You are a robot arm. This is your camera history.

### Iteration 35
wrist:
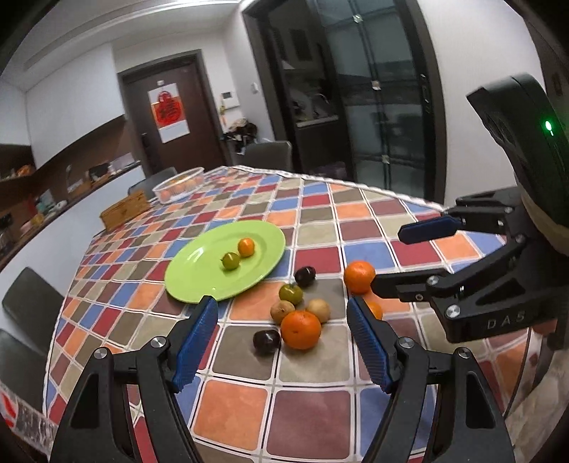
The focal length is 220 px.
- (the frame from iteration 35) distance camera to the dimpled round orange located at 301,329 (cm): 19.2

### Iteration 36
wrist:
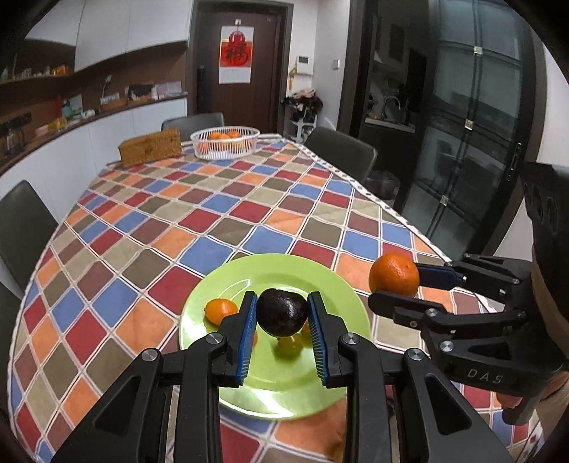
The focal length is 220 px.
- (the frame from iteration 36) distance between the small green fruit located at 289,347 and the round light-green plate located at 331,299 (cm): 9.0
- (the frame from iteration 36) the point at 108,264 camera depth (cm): 29.1

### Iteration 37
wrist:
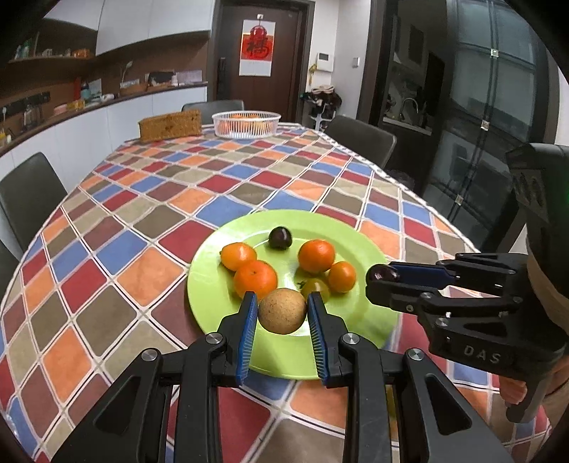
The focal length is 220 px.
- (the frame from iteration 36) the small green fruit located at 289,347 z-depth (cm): 20.4

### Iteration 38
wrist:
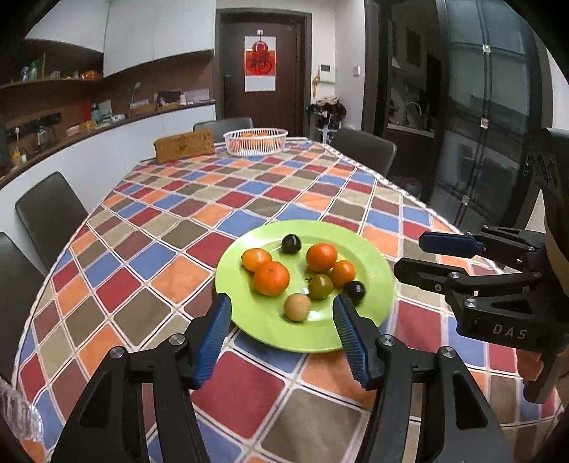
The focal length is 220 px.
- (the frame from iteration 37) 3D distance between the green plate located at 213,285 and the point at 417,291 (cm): 17.2
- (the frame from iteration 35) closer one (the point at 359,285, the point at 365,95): point at 359,285

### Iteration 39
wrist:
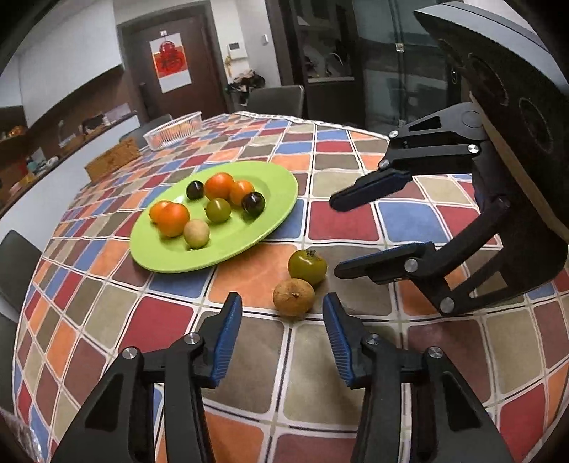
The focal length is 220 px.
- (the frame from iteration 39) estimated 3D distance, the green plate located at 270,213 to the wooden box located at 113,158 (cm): 86.2
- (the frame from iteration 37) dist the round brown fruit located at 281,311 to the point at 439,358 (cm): 18.9
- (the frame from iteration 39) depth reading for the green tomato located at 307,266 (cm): 15.1
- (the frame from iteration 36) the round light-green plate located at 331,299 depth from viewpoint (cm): 26.7
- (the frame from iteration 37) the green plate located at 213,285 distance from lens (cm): 19.8
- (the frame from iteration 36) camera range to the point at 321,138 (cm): 76.2
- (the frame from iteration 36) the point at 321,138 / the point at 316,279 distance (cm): 65.8
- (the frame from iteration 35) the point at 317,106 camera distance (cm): 262.4
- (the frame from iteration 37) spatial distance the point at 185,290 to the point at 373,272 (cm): 17.9
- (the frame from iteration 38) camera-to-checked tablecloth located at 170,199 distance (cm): 47.0
